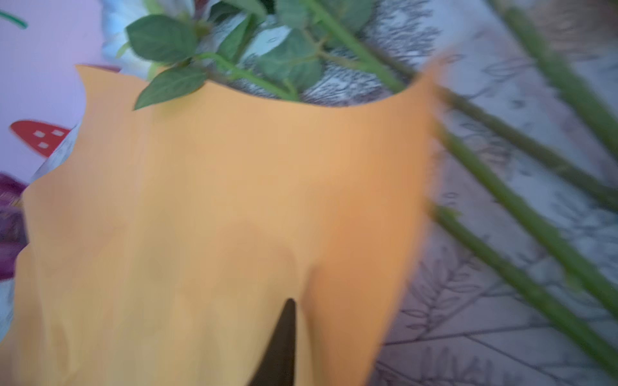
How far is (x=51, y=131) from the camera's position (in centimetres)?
45.6

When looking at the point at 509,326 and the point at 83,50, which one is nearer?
the point at 509,326

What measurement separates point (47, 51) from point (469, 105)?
52.2cm

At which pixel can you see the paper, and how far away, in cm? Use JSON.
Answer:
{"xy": [217, 183], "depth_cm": 13.9}

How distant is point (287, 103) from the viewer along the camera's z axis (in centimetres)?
12.6

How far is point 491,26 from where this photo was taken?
0.086 meters

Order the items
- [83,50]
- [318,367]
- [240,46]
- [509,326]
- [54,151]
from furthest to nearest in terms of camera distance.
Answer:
[54,151]
[83,50]
[240,46]
[318,367]
[509,326]

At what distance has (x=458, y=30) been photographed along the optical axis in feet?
0.303

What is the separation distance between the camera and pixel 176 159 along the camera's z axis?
0.167 m

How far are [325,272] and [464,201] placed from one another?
62 mm

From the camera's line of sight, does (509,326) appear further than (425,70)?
No

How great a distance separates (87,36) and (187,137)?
30.5cm

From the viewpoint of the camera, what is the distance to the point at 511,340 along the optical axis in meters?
0.068

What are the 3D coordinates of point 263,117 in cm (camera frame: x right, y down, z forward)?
(-2.6, -4.0, 13.3)

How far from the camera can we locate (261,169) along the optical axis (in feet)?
0.410

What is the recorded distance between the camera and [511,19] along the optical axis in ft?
0.272

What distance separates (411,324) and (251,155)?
0.110 meters

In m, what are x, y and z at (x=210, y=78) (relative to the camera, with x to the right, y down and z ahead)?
(-0.074, -0.081, 0.171)
